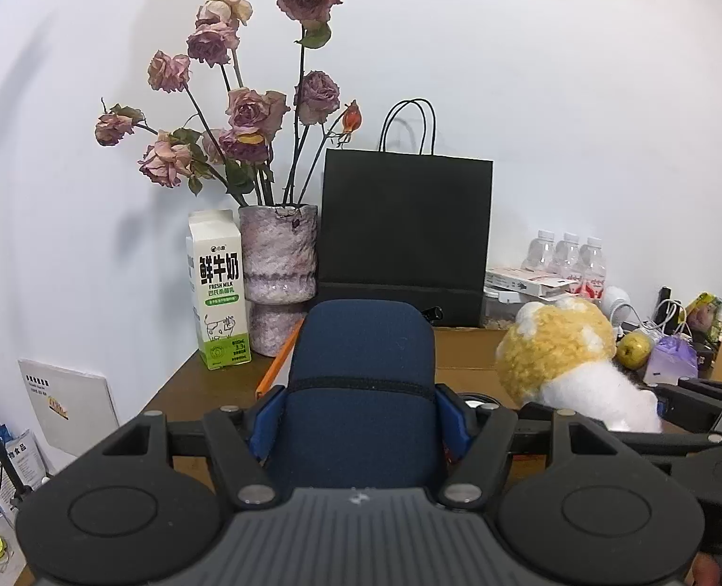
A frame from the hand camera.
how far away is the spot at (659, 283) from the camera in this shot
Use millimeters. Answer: 635 mm
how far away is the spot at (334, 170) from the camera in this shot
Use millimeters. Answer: 491 mm
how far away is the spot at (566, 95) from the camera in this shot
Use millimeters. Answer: 542 mm
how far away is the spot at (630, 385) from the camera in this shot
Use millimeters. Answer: 137 mm
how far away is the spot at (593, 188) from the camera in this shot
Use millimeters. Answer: 589 mm
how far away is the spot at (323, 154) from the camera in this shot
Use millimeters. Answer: 580 mm
